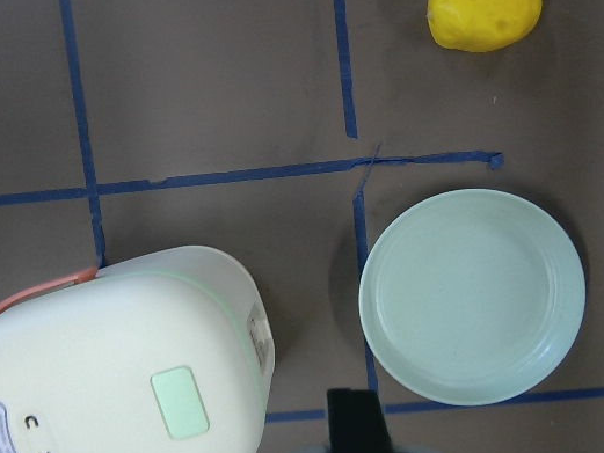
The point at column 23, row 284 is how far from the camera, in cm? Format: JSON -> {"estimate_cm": 52.6}
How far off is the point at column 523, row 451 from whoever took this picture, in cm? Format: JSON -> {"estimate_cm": 51.9}
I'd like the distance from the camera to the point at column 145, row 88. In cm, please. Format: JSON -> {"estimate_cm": 49.1}
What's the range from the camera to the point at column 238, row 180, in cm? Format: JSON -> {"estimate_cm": 49.8}
